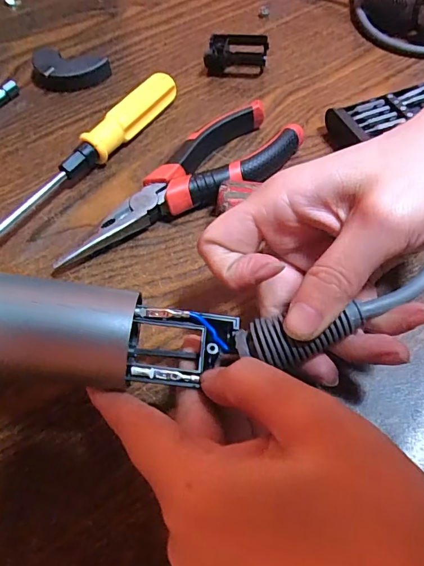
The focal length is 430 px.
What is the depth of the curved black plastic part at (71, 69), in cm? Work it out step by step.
Endpoints: (31, 61), (111, 74)
Physical span ≈ 6.0 cm
Apparent span = √((111 − 31)² + (74 − 61)²) = 81 px
Depth = focal length × physical span ÷ apparent span = 430 × 6.0 ÷ 81 = 31.9 cm
